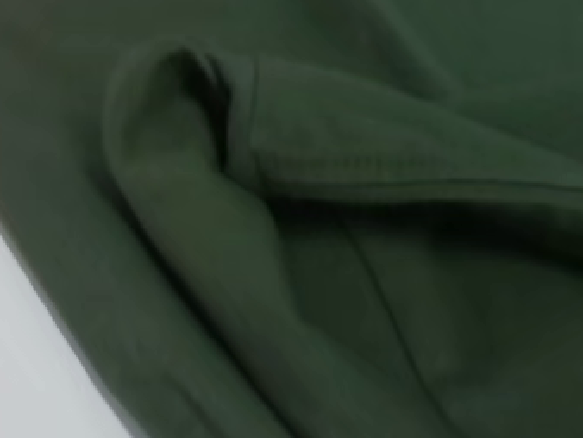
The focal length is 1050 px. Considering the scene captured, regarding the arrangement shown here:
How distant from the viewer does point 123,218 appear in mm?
264

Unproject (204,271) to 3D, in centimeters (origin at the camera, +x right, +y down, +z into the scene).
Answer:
(-2.0, 1.2, 24.9)

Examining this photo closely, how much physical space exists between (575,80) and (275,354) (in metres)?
0.140

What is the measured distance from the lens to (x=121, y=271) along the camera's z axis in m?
0.251

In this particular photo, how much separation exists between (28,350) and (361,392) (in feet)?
0.243

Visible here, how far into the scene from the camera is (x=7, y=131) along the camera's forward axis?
0.277m

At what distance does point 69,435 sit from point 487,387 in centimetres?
9.5

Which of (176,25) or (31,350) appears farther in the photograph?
(176,25)

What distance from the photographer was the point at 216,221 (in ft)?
0.835

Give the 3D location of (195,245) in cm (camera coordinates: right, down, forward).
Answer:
(-2.3, 0.6, 25.1)

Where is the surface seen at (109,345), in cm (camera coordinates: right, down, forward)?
(-4.0, 2.8, 23.8)

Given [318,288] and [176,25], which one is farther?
[176,25]

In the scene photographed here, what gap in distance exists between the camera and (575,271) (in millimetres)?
273

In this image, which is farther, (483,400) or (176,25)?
(176,25)

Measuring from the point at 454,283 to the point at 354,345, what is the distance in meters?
0.035

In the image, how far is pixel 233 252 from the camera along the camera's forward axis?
0.824ft

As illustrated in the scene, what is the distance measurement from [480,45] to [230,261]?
0.125 meters

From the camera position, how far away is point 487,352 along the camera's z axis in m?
0.253

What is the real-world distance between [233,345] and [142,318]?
0.85 inches

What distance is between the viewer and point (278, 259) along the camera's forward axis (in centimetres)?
25.6

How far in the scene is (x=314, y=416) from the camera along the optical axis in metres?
0.232
